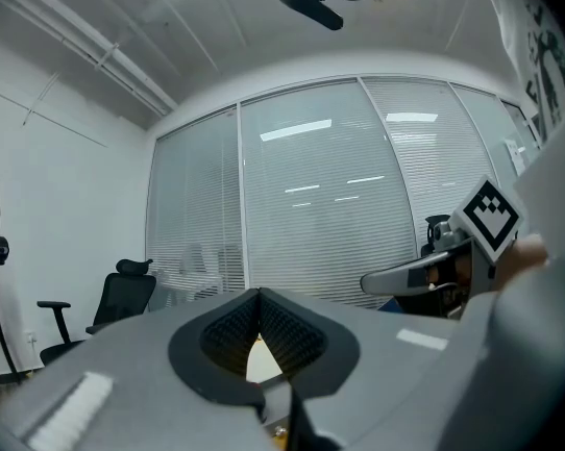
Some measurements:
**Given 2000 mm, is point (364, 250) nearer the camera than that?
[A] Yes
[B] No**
A

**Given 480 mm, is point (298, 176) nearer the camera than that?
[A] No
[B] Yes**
A

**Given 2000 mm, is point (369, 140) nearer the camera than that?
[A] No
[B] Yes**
B

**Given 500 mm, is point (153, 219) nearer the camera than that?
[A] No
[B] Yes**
A

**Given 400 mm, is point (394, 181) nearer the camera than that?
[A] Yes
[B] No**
B

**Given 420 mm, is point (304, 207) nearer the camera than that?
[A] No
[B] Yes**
A

